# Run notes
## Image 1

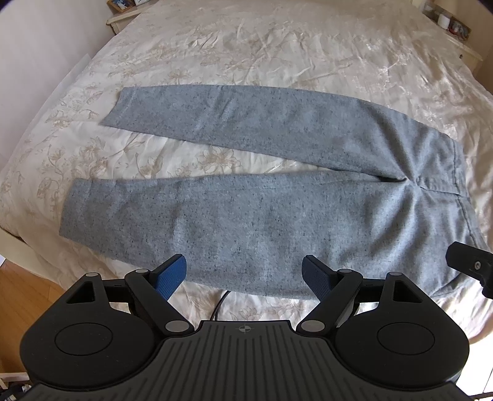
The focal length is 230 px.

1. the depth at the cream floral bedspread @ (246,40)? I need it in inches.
Approx. 22.3 inches
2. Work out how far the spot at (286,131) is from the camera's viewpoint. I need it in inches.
Approx. 16.0 inches
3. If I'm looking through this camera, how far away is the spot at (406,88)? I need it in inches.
Approx. 17.9 inches
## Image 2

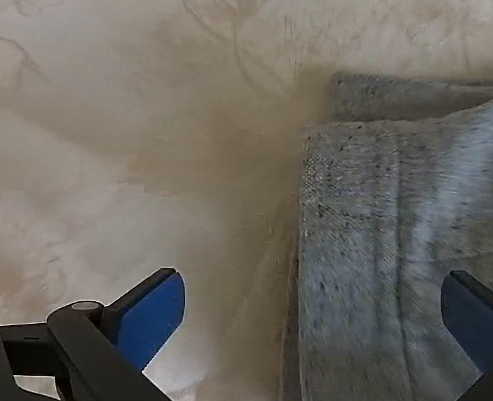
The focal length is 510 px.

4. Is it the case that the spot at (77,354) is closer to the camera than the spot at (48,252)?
Yes
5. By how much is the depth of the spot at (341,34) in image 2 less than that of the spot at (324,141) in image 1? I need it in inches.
4.9 inches
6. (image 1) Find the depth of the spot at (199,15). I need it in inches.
Approx. 27.3 inches
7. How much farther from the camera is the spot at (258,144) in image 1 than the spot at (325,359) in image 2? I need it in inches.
8.3 inches
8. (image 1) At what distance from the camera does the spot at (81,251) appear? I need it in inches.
Approx. 13.7 inches
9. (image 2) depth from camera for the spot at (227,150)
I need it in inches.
Approx. 9.6 inches
